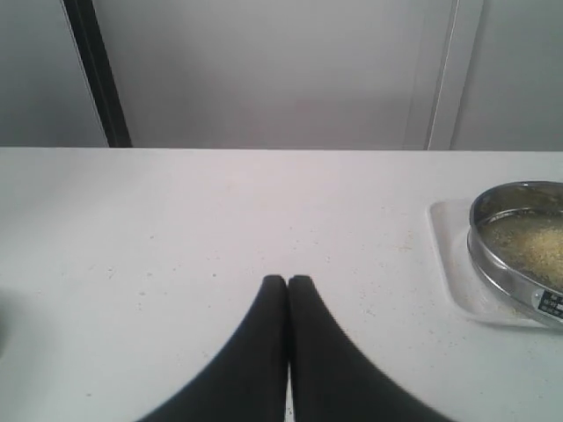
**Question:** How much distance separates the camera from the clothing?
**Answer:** No clothing in this image.

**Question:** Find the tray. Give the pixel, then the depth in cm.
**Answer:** column 450, row 265, 49 centimetres

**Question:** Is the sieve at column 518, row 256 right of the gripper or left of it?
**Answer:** Right.

